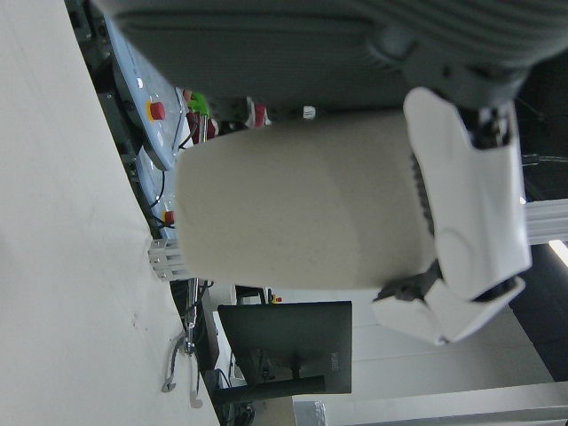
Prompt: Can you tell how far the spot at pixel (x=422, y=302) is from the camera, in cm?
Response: 10.2 centimeters

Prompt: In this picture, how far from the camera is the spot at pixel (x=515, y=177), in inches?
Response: 3.1 inches

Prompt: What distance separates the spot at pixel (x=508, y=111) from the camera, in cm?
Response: 7.5 centimeters

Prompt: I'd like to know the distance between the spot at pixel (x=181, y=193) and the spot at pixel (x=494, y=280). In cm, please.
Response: 8.7 centimeters

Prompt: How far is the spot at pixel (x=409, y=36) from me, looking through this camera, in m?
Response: 0.068 meters

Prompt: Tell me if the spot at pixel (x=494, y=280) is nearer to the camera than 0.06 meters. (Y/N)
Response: N

